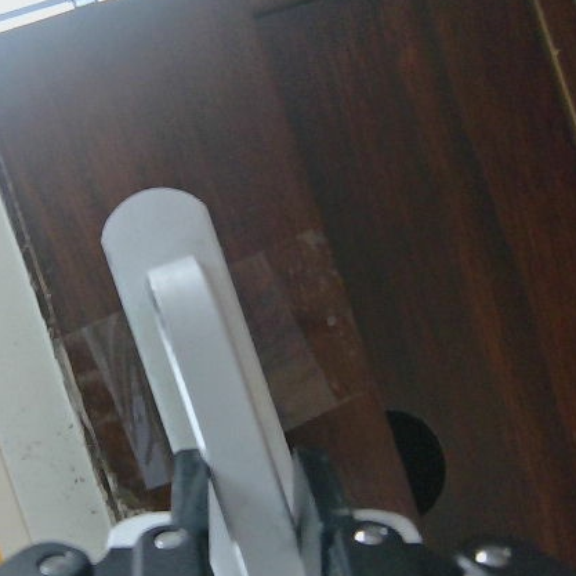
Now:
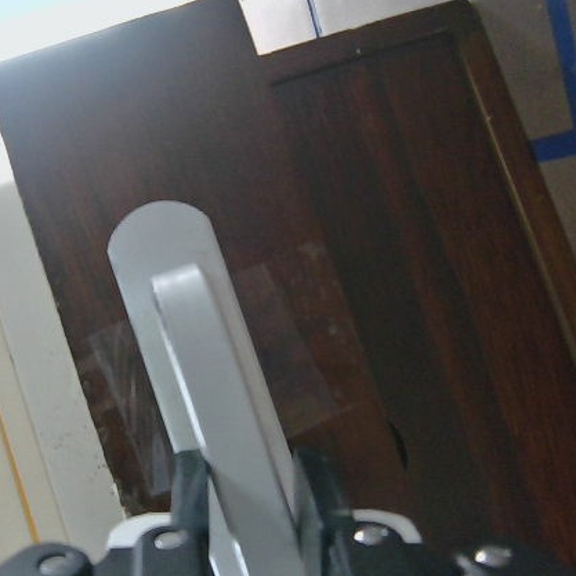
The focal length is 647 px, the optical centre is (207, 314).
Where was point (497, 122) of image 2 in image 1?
[566, 56]
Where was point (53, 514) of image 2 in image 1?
[21, 537]
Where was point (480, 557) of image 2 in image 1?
on the gripper
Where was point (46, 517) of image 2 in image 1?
[12, 539]
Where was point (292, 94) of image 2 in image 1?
[313, 18]
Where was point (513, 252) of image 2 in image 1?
out of view
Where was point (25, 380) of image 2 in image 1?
out of view
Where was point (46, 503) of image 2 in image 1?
[12, 524]
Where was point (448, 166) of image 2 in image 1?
[504, 112]
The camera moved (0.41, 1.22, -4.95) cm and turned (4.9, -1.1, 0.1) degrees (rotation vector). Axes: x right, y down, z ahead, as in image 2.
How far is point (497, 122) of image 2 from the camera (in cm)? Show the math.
Same point in image 1: (566, 56)
Lens distortion: small
With the camera's turn undone = (566, 56) rotated by (-4.9, 1.1, -0.1) degrees = (571, 115)
Parallax in x = 571 − 497 = 74 px
Pixels from centre = 571 − 207 = 364 px
Depth = (focal length × move right − pixels from centre × move ahead) / parallax = (647 × 0.41 − 364 × (-4.95)) / 74 = (265.27 − (-1801.8)) / 74 = 2067.07 / 74 = 27.9 cm
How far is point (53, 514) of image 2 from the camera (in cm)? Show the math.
Same point in image 1: (21, 537)
Lens distortion: small
With the camera's turn undone = (21, 537) rotated by (-4.9, 1.1, -0.1) degrees = (29, 600)
Parallax in y = 600 − 514 = 86 px
Pixels from centre = 600 − 314 = 286 px
Depth = (focal length × move down − pixels from centre × move ahead) / parallax = (647 × 1.22 − 286 × (-4.95)) / 86 = (789.34 − (-1415.7)) / 86 = 2205.04 / 86 = 25.6 cm
